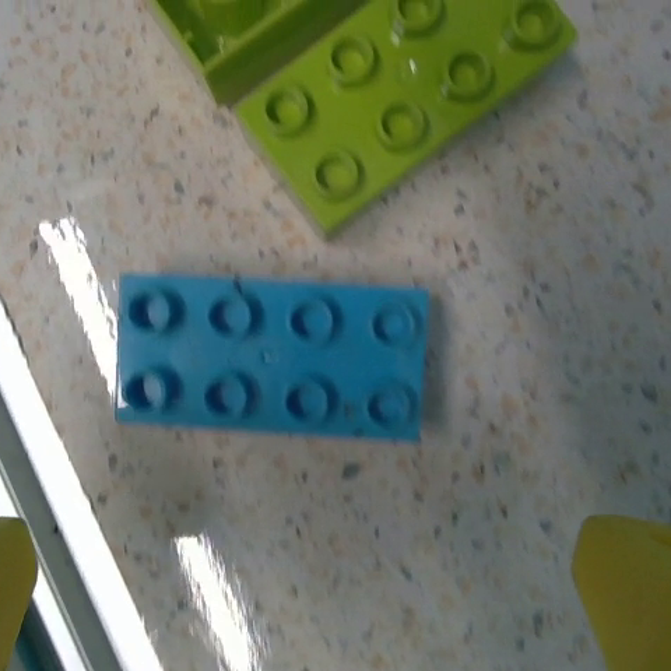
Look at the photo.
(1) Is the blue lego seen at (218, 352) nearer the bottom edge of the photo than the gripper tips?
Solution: No.
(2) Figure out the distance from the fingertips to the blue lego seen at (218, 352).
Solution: Close to 4.1 cm.
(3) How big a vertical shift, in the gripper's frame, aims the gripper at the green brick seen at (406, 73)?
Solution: Should be 7.2 cm up.
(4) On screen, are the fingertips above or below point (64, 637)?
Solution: The fingertips appear above point (64, 637) in the image.
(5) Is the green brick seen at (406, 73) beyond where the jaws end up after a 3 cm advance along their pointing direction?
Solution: Yes.
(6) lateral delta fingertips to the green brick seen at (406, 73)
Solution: 2.1 cm right to line up with the green brick seen at (406, 73).
